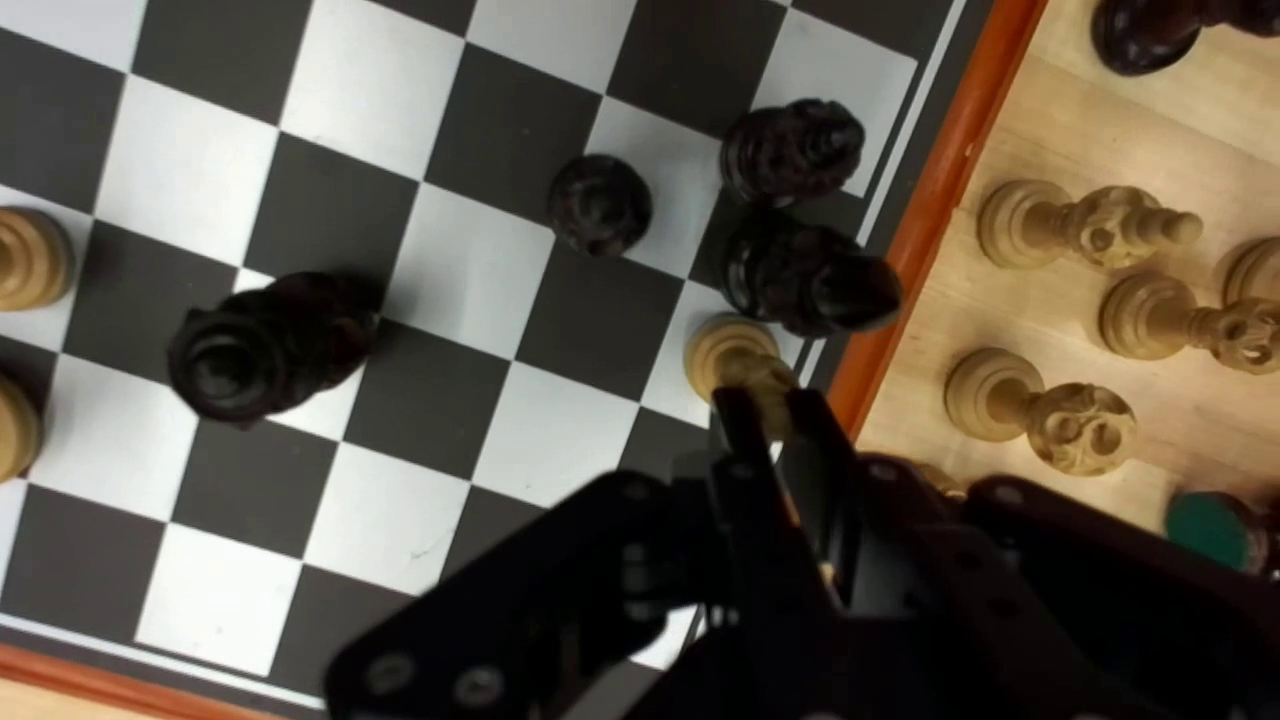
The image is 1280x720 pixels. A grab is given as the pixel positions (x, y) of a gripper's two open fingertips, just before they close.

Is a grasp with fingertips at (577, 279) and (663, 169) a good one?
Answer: Yes

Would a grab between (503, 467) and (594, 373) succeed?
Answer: No

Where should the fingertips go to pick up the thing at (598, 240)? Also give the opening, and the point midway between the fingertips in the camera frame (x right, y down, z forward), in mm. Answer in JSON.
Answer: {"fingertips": [[544, 145], [660, 275]], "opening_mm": 42, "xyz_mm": [-9, -37, 182]}

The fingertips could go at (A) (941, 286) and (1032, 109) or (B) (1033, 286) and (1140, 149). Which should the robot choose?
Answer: B

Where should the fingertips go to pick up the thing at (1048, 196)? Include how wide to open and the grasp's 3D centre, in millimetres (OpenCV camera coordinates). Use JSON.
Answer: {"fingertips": [[1045, 309], [1135, 134]], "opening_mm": 51, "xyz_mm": [122, -37, 199]}

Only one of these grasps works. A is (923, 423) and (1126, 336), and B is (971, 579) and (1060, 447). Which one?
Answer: A

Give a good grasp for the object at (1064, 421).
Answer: [[991, 475], [1066, 335]]

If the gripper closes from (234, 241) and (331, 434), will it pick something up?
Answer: Yes

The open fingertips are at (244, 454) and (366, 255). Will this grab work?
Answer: Yes

